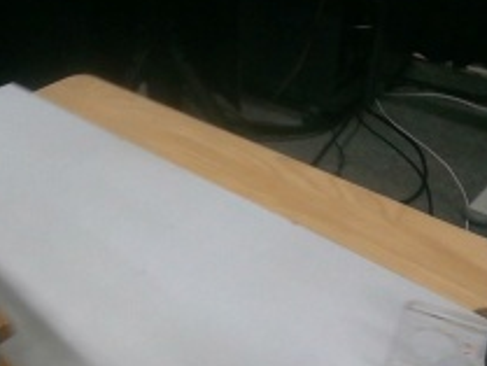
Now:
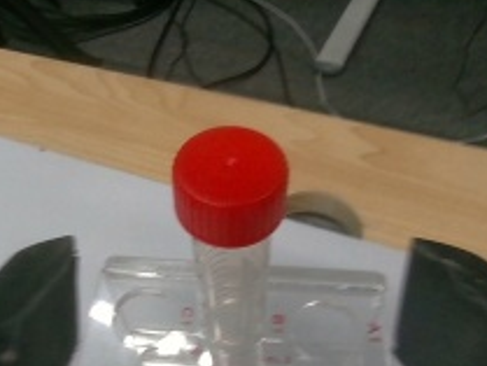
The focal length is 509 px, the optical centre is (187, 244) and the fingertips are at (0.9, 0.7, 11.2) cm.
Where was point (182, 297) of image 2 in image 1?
[463, 336]
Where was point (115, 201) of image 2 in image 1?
[353, 273]
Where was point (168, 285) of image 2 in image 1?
[453, 326]
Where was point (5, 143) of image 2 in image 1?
[266, 211]
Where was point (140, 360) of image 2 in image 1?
out of view
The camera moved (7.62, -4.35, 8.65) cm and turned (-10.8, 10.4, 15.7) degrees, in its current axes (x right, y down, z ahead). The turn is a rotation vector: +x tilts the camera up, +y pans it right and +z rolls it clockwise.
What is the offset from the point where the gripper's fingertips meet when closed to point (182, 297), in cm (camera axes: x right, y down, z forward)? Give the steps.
In image 1: (463, 336)
Lens distortion: small
With the camera's turn undone = (463, 336) rotated by (10.8, -10.4, -15.7) degrees = (354, 177)
Shift in x = 354 - 182 = 172 px
Pixels from centre = 354 - 187 = 167 px
Depth = (focal length * move right - pixels from centre * move ahead) / shift = (509 * 7.62 - 167 * 8.65) / 172 = (3878.58 - 1444.55) / 172 = 2434.03 / 172 = 14.2 cm
Right of the camera = (x - centre x) * depth / focal length = (182 - 187) * 14.2 / 509 = -0.1 cm
Down from the camera = (y - centre y) * depth / focal length = (297 - 244) * 14.2 / 509 = 1.5 cm
Offset = (right, down, depth) - fingertips = (-0.1, 1.5, 14.2) - (0.9, 0.7, 11.2) = (-1.0, 0.8, 3.0) cm
If I closed now, would that point be between the fingertips? no
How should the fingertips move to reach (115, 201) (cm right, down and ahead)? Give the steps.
In image 1: (353, 273)
Lens distortion: small
With the camera's turn undone = (353, 273) rotated by (10.8, -10.4, -15.7) degrees = (247, 146)
Shift in x = 247 - 115 = 132 px
Pixels from centre = 247 - 187 = 60 px
Depth = (focal length * move right - pixels from centre * move ahead) / shift = (509 * 7.62 - 60 * 8.65) / 132 = (3878.58 - 519) / 132 = 3359.58 / 132 = 25.5 cm
Right of the camera = (x - centre x) * depth / focal length = (115 - 187) * 25.5 / 509 = -3.6 cm
Down from the camera = (y - centre y) * depth / focal length = (201 - 244) * 25.5 / 509 = -2.2 cm
Offset = (right, down, depth) - fingertips = (-3.6, -2.2, 25.5) - (0.9, 0.7, 11.2) = (-4.5, -2.9, 14.3) cm
If I closed now, would that point be between the fingertips? no
